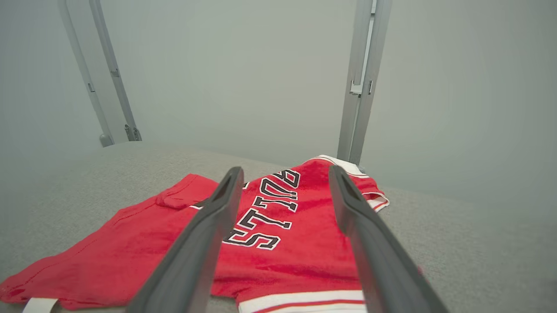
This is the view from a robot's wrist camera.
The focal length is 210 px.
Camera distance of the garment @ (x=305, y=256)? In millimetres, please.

approx. 234 mm

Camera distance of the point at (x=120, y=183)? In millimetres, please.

approx. 373 mm

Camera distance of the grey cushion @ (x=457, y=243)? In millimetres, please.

approx. 253 mm

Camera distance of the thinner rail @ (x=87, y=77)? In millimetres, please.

approx. 781 mm

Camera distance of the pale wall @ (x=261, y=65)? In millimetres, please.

approx. 587 mm

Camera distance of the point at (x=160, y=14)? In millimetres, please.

approx. 625 mm

